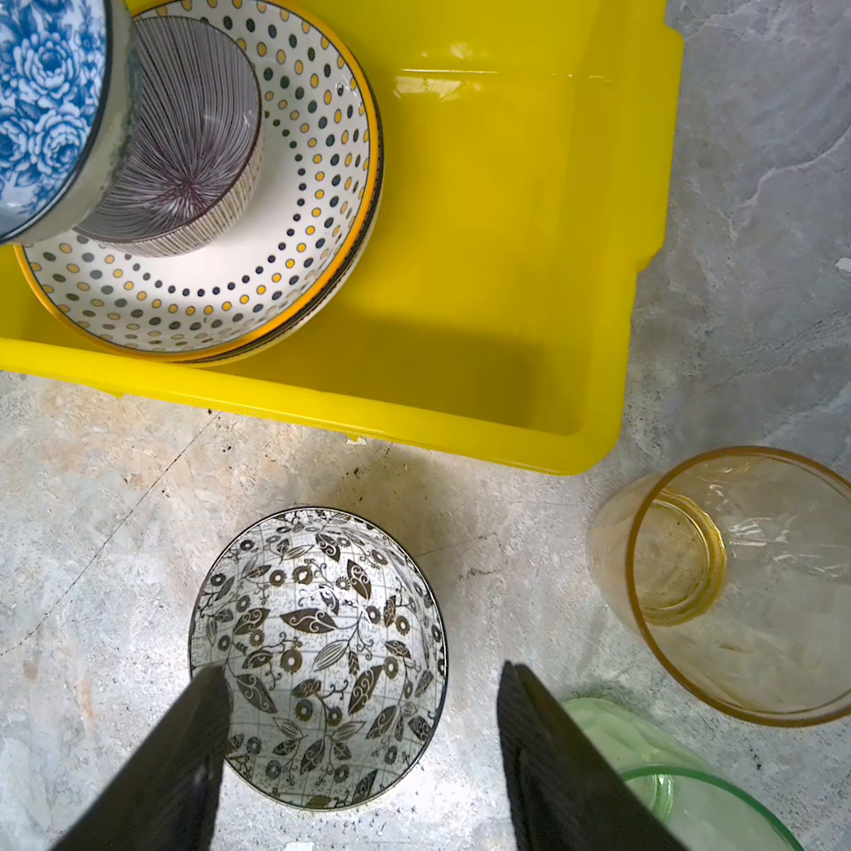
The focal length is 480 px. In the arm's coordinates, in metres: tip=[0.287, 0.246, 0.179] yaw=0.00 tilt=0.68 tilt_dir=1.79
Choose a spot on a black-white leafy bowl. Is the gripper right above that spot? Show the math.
Black-white leafy bowl: pixel (325, 647)
Spot straight below the gripper: (406, 590)
Error right in the picture ≈ -0.046 m
Error up in the picture ≈ -0.032 m
Picture right, in the arm's axes = (cos(yaw), sin(yaw)) = (cos(0.00), sin(0.00)) = (1.000, 0.000)
Picture up, in the arm's axes = (-sin(yaw), cos(yaw)) = (0.000, 1.000)
Move = error right × picture right + error up × picture up = -0.046 × (1.000, 0.000) + (-0.032) × (0.000, 1.000) = (-0.046, -0.032) m
Goal = tip + move = (0.287, 0.246) + (-0.046, -0.032) = (0.241, 0.214) m
Length of the move = √((-0.046)² + (-0.032)²) = 0.056 m
Lined up (within 0.02 m)? 0.056 ≥ 0.02, so no
